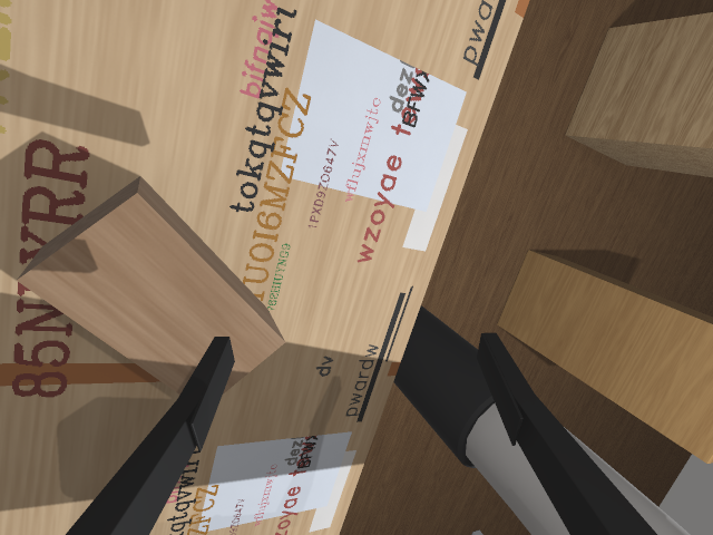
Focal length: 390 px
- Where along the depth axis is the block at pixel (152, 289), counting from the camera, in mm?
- ~155 millimetres.
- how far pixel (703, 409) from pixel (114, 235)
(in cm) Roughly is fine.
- ~134 centimetres.
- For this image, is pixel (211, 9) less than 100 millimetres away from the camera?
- No.
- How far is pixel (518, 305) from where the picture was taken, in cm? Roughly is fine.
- ~149 centimetres.
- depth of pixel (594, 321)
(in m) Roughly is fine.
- ~1.24 metres.
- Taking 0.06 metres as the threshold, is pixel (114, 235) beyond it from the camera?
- Yes.
